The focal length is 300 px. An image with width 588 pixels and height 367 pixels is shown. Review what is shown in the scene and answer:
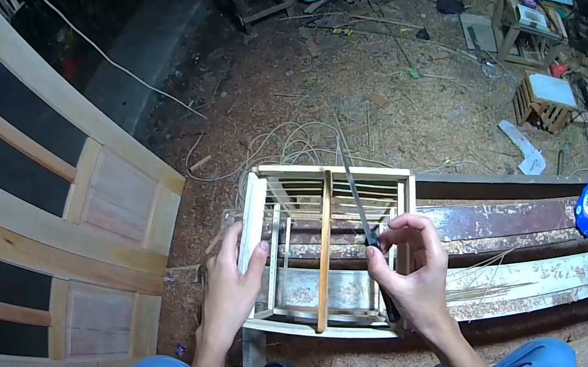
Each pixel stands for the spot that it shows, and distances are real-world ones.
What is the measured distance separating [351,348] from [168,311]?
914 millimetres

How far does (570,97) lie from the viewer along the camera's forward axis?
959 mm

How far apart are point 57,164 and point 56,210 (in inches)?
6.34

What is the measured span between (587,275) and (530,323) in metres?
0.433

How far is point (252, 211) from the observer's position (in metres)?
0.401

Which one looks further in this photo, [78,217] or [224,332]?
[78,217]

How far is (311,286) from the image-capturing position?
683 millimetres

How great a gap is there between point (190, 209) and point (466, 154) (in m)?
1.436

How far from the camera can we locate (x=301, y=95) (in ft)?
5.319

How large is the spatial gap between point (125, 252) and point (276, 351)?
0.785m

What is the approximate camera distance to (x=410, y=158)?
135.8 centimetres

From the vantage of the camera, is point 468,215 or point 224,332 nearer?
point 224,332

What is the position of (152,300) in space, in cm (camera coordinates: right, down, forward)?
(-71.9, 58.9, 129.5)

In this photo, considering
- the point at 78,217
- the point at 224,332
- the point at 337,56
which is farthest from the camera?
the point at 337,56

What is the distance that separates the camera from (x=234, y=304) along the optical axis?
0.325 m

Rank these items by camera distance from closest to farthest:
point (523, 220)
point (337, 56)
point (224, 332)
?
point (224, 332) < point (523, 220) < point (337, 56)

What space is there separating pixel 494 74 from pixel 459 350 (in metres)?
1.768

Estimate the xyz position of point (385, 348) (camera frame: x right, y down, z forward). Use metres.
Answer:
(0.313, 0.596, 0.917)

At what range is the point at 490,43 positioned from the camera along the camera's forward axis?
1460mm

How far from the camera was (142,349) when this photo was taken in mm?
1146

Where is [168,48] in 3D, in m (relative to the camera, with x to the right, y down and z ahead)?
(-1.063, -1.095, 2.129)

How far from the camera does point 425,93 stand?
146.3cm
